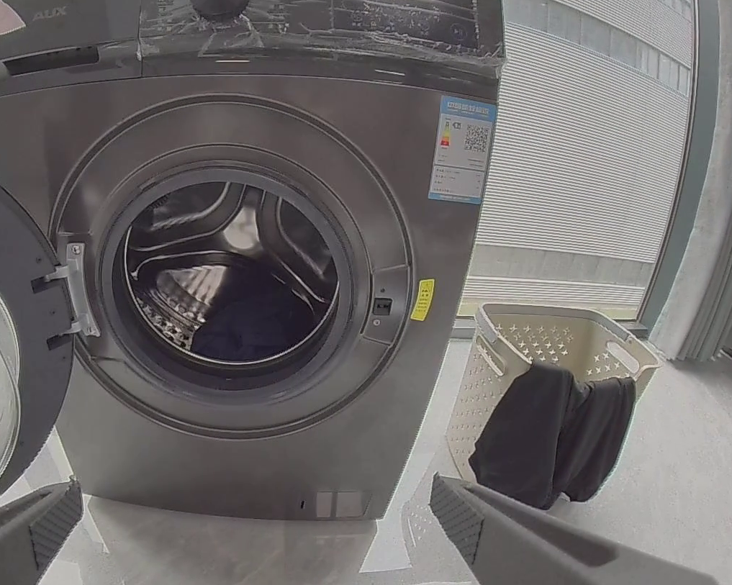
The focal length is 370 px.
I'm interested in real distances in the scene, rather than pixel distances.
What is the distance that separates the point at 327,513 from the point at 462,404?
1.287 ft

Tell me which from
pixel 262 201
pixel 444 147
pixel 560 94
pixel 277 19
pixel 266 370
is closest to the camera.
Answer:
pixel 277 19

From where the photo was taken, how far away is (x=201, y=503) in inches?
22.23

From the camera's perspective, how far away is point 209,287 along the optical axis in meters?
0.67

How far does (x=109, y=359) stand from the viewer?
1.389 ft

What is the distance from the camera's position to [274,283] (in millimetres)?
712

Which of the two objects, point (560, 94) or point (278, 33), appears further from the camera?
point (560, 94)

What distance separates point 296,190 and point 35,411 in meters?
0.41

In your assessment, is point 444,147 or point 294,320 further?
point 294,320

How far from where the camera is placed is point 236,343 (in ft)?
1.99

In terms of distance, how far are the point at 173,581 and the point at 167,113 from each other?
0.69 m

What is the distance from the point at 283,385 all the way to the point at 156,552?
16.03 inches

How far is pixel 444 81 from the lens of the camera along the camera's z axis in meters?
0.37

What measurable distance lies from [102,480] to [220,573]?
272 mm

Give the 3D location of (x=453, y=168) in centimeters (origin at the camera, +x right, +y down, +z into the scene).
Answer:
(9.8, -13.3, 40.7)

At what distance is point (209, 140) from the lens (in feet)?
1.14

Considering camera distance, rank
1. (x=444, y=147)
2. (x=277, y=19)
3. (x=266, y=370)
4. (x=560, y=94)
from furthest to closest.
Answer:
(x=560, y=94)
(x=266, y=370)
(x=444, y=147)
(x=277, y=19)

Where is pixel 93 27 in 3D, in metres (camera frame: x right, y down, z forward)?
(-0.246, -0.272, 0.253)

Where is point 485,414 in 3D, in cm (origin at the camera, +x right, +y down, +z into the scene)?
(24.4, 23.6, 73.9)

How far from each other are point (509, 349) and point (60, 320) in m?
0.70

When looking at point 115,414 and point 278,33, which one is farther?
point 115,414

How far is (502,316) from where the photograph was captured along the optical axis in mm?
859

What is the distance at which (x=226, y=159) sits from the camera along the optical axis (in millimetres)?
359
